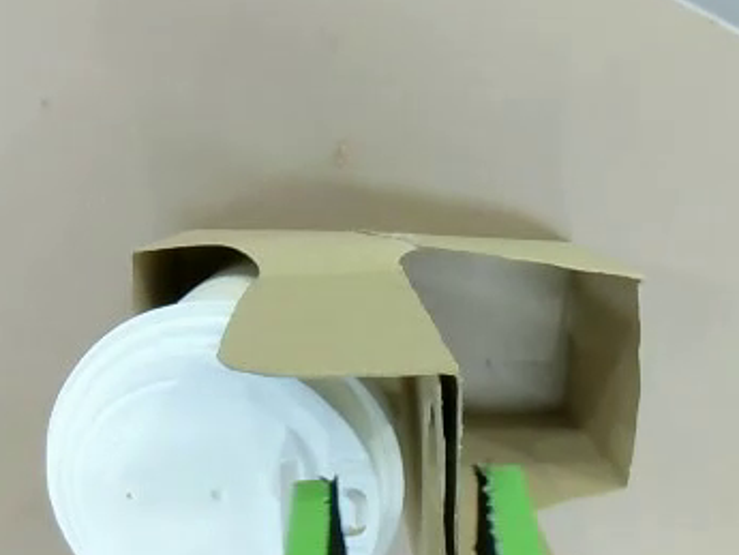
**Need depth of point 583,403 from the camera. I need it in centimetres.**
roughly 34.0 centimetres

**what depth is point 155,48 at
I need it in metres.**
roughly 0.337 metres

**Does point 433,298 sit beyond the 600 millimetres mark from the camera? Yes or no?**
no

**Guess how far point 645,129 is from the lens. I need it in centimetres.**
roughly 34.9 centimetres

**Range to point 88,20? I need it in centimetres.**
roughly 33.4 centimetres

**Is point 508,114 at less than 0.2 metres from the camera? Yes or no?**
no

